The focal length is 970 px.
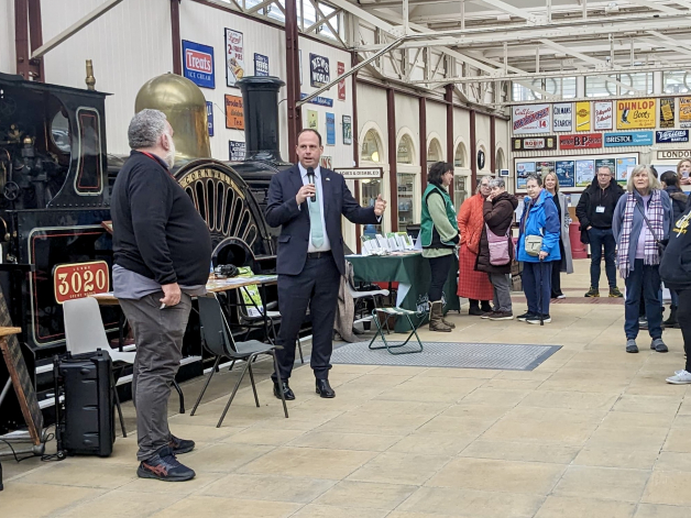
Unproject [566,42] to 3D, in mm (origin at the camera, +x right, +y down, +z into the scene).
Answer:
(5090, -5001, 22366)

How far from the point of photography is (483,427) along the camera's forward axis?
5363 mm

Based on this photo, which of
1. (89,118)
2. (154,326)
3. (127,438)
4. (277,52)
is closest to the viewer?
(154,326)

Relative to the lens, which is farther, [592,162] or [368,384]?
[592,162]

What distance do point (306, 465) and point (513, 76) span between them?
16.5 m

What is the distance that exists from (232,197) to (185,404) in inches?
87.5

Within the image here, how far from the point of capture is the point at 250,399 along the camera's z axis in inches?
249

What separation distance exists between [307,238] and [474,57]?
18.6 meters

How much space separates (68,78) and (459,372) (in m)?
5.19

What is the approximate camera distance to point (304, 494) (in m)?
4.18

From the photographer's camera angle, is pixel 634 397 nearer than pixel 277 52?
Yes

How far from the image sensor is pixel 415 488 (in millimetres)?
4215

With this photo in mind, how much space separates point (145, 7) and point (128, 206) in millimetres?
7256

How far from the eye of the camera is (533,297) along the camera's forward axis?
981cm

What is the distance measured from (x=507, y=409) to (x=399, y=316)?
353cm

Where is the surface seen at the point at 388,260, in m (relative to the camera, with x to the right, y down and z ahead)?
(0.41, 0.01, 9.18)

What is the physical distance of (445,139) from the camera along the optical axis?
22.4 meters

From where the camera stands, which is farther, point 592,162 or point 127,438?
point 592,162

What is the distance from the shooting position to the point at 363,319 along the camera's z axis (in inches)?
379

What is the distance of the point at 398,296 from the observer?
365 inches

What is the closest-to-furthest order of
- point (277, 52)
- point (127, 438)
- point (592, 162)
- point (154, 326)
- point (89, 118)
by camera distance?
1. point (154, 326)
2. point (127, 438)
3. point (89, 118)
4. point (277, 52)
5. point (592, 162)

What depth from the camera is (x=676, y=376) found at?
21.2ft

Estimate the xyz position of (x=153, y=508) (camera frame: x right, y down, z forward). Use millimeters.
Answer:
(-805, 1047, 4046)
